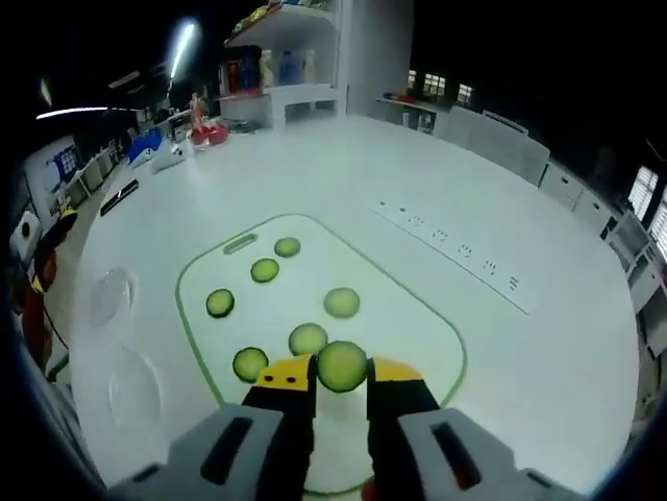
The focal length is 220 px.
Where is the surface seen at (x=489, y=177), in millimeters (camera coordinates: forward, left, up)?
(491, -399, 203)

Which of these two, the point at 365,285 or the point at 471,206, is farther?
the point at 471,206

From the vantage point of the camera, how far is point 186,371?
140 millimetres

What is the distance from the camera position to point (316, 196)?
0.34m

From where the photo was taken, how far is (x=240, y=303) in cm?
19.4

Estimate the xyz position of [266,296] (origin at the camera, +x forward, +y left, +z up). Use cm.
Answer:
(20.2, 7.7, -4.5)

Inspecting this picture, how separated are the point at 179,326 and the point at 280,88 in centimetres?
82.9

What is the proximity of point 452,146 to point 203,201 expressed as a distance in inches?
31.09

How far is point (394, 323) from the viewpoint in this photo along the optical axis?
0.621 ft

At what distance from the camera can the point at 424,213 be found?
1.070ft

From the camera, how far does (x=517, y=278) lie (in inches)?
9.28

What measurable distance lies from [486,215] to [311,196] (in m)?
0.32

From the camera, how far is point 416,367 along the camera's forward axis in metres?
0.16

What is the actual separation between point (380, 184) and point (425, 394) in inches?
14.33

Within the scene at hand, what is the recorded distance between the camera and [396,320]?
0.19 meters

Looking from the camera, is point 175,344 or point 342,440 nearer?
point 342,440

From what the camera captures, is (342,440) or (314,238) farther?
(314,238)

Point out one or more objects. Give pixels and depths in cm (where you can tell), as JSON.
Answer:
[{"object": "cutting board", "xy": [417, 313], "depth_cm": 19.6}, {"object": "white power strip", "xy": [448, 251], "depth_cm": 26.8}, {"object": "tabletop", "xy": [542, 355]}]
